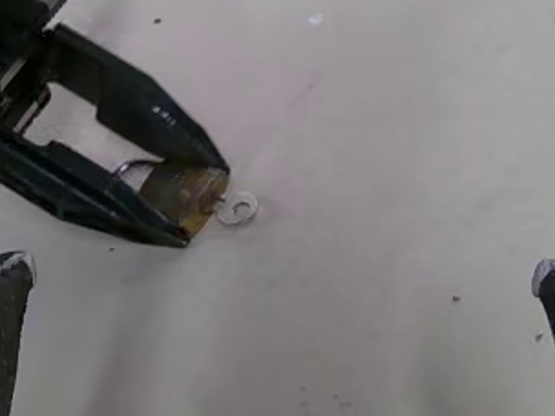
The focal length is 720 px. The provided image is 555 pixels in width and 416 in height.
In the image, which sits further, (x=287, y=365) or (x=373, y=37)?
(x=373, y=37)

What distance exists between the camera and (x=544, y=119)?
21.3 cm

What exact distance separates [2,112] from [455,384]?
5.69 inches

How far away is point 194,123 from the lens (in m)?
0.22

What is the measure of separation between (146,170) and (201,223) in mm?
29

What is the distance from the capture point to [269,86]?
0.801 ft

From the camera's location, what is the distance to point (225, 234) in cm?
21.3

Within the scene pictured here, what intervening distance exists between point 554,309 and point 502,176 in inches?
4.11

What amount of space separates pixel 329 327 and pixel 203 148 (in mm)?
69

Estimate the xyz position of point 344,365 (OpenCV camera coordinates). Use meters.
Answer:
(0.016, 0.039, 0.182)

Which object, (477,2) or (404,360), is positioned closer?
(404,360)

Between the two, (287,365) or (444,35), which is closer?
(287,365)

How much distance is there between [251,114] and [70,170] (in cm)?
6.5

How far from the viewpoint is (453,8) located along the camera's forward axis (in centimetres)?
24.8

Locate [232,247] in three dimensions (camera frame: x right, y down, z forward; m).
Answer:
(-0.013, 0.012, 0.210)

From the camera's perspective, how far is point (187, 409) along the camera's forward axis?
0.600 ft

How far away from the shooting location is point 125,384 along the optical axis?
191 millimetres

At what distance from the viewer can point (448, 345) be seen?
17.8 cm

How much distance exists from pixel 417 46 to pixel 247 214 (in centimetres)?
8.0

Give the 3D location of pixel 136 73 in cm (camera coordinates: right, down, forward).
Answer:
(-4.4, -4.2, 22.2)

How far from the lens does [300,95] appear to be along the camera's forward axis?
0.785 ft
